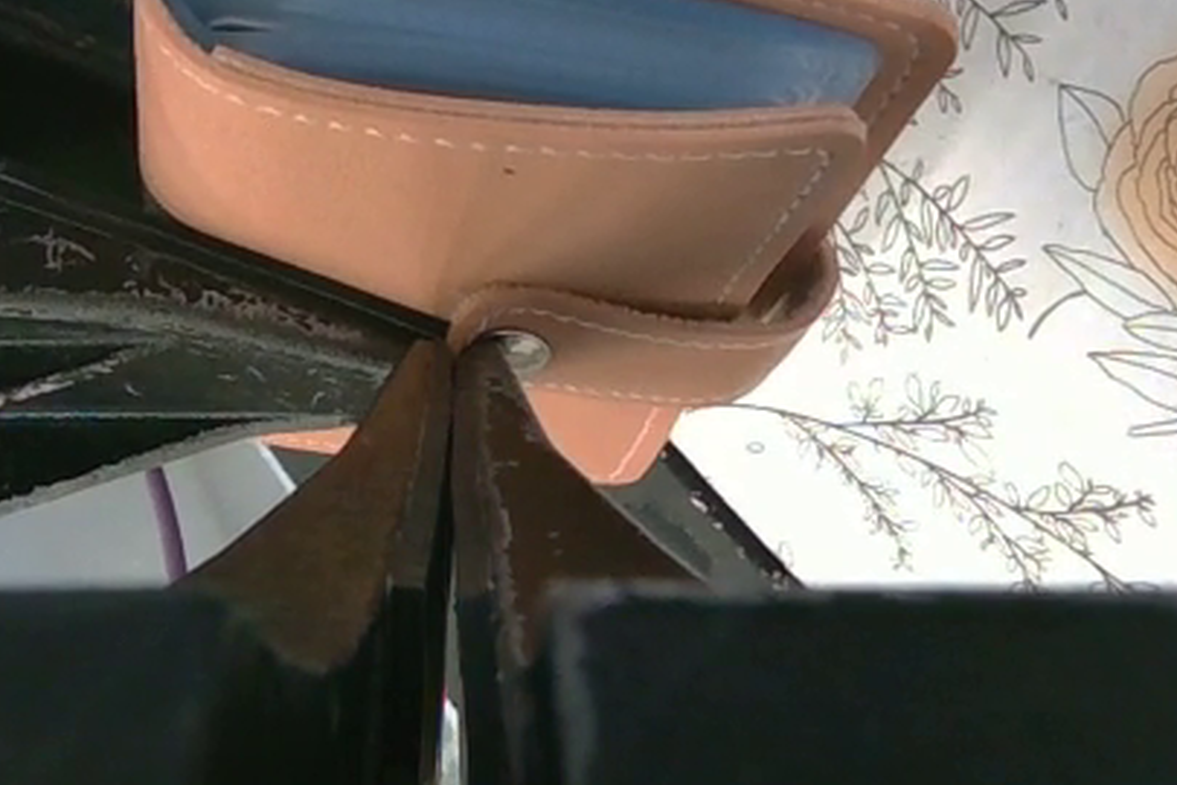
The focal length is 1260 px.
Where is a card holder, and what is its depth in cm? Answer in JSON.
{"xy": [527, 111], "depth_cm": 11.0}
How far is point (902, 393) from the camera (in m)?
0.216
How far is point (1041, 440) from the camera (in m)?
0.198
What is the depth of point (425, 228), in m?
0.125
